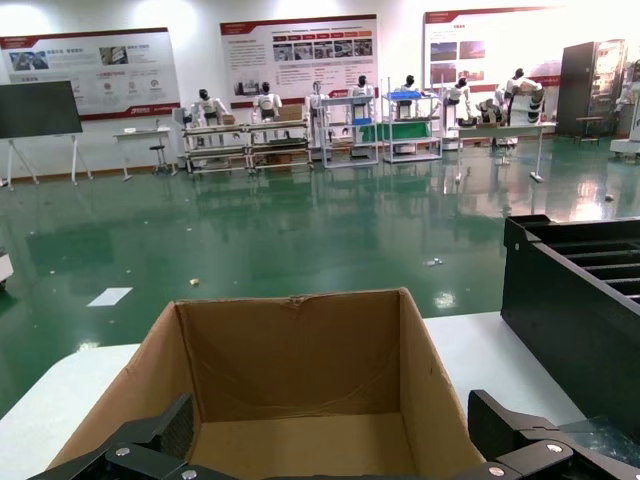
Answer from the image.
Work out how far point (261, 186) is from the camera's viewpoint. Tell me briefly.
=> Estimated at 18.3 feet.
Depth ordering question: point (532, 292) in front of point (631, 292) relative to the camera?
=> No
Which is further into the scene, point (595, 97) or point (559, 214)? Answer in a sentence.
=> That would be point (595, 97).
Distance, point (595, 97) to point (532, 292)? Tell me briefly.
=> About 23.6 feet, straight-line.
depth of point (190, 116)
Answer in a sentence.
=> I'd estimate 20.5 feet.
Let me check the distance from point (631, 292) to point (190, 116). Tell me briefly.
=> Around 21.7 feet.
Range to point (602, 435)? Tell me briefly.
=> 1.3 feet.
